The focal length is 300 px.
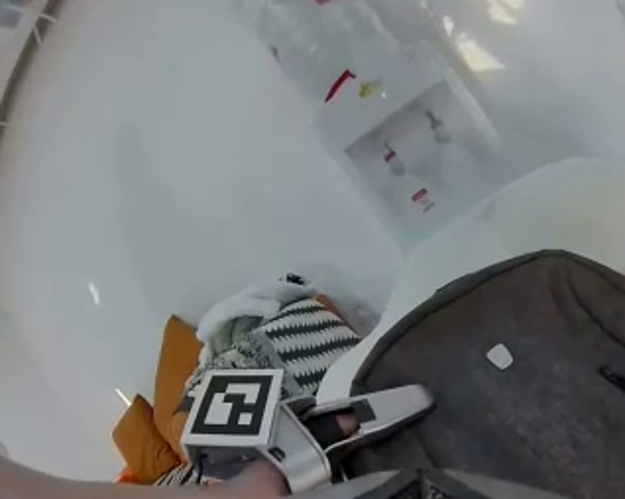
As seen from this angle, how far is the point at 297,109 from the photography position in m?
0.956

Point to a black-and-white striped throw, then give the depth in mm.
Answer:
[282, 340], 666 mm

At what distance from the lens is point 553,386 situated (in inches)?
6.68

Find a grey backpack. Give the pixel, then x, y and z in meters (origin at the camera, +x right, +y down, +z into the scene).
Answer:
[586,399], at (0.210, 0.114, 0.145)

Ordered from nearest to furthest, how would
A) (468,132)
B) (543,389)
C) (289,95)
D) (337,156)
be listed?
(543,389) → (468,132) → (337,156) → (289,95)

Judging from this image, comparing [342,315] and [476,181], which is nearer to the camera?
[476,181]

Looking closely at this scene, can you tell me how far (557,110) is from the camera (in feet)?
2.194

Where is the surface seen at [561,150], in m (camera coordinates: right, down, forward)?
(0.691, -0.343, 0.678)

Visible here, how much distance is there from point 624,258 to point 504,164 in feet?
1.086

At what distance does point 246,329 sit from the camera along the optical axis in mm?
784

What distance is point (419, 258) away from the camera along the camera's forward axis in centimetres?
46.8

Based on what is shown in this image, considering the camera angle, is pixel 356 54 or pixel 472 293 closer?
pixel 472 293

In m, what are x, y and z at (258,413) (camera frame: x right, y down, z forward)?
(-0.042, 0.105, 0.186)

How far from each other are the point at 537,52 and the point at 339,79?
0.605 meters

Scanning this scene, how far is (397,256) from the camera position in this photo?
3.001 feet

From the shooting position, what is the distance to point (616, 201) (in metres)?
0.263

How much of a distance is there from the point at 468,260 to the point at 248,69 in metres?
0.960

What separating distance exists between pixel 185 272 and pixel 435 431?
1.190 metres

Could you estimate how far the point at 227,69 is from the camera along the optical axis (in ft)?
3.363
